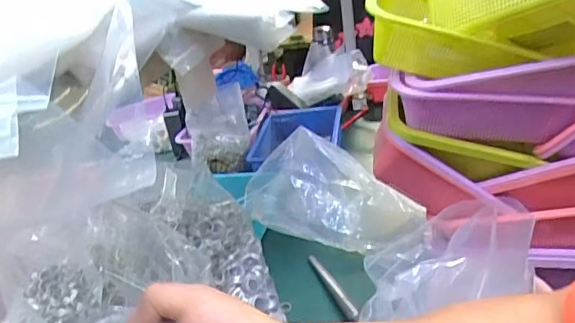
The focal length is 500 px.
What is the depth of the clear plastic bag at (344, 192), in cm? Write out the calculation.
Endpoints: (272, 150), (395, 239)
Physical size: about 25.8 cm
Size in the image = sqrt((395 - 272)^2 + (239 - 150)^2) = 152 px
Distance = focal length * physical size / size in the image = 500 * 25.8 / 152 = 84.9 cm
